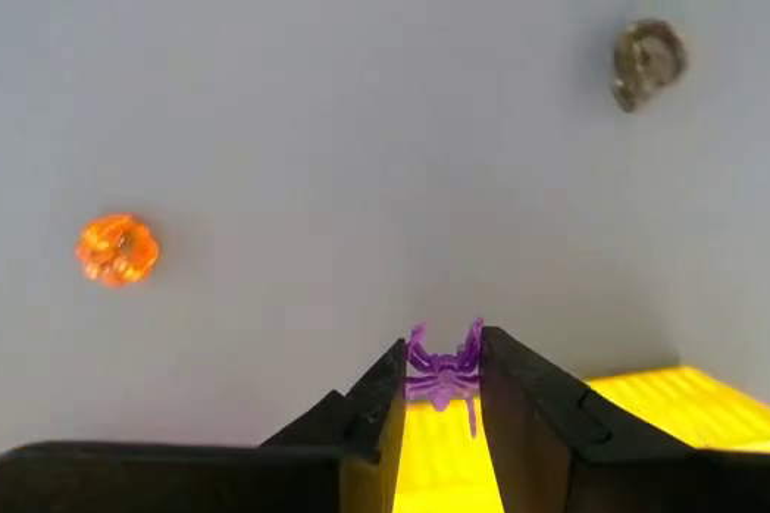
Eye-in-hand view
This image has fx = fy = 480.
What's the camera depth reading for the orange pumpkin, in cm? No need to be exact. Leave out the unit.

16

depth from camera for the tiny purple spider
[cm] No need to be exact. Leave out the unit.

11

